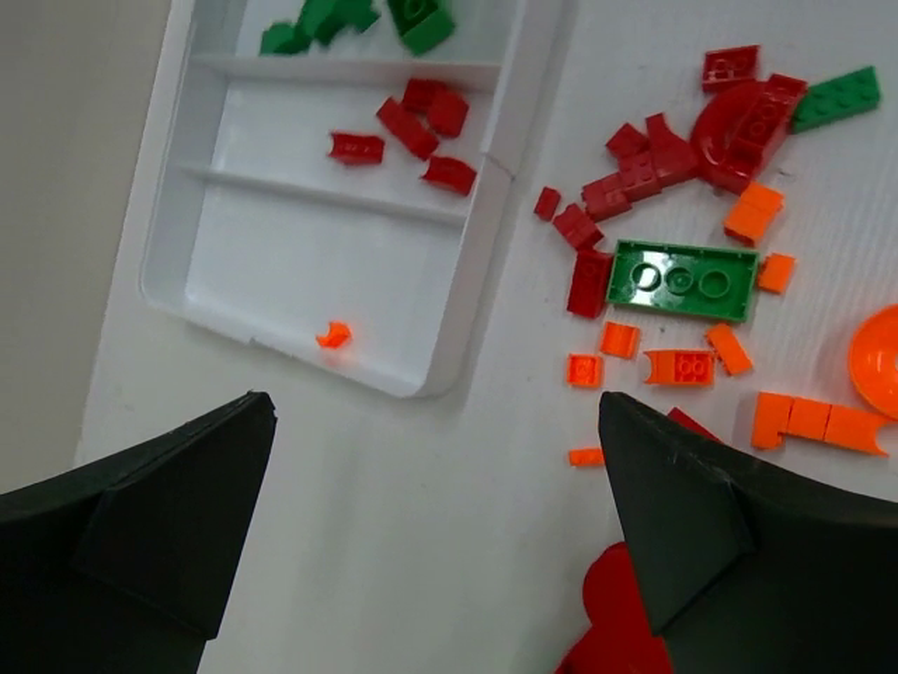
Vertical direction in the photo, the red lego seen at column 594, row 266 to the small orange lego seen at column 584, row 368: down.
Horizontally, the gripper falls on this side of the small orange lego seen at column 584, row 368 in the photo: left
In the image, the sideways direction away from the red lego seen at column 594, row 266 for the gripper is left.
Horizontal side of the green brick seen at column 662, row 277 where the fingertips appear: left
